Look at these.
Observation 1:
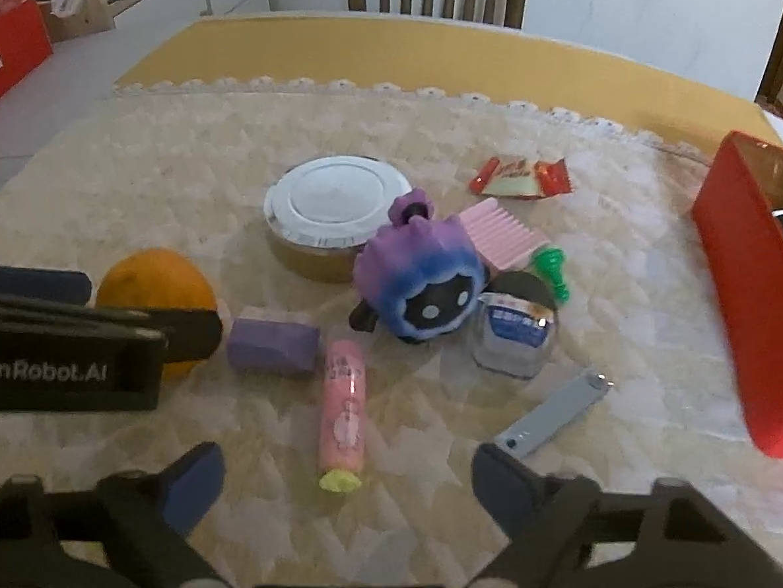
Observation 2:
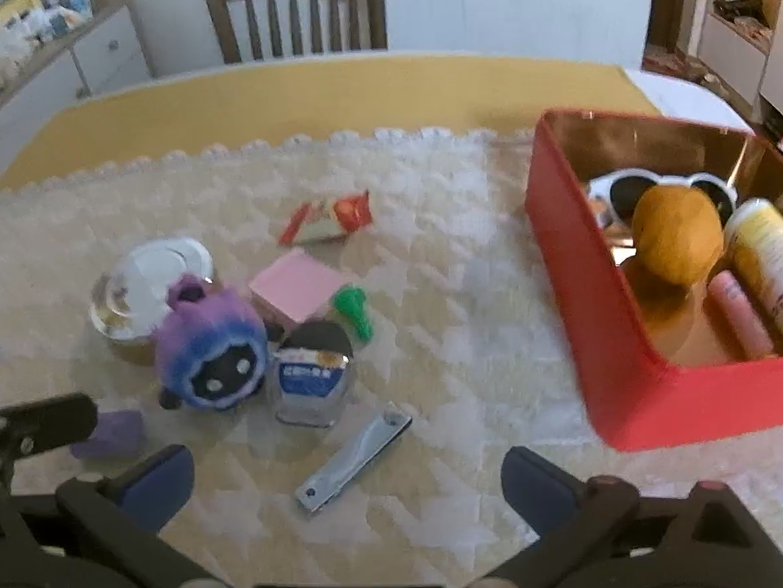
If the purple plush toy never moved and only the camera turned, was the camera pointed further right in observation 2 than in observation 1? yes
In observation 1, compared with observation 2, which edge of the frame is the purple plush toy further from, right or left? left
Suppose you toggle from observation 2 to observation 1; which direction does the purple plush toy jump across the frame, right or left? right
